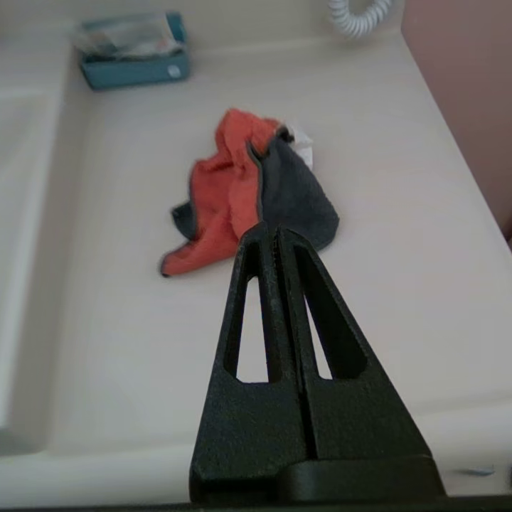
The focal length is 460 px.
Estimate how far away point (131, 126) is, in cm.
50.7
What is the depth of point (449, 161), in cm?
44.1
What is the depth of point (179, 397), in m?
0.343
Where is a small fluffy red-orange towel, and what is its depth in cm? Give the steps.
Location: (227, 173)
Opposite edges: (202, 266), (252, 113)
Apparent size = √((252 - 202)² + (266 - 113)²) = 161 px
Actual size ≈ 15.3 cm
Distance = focal length × actual size / apparent size = 460 × 15.3 / 161 = 43.7 cm
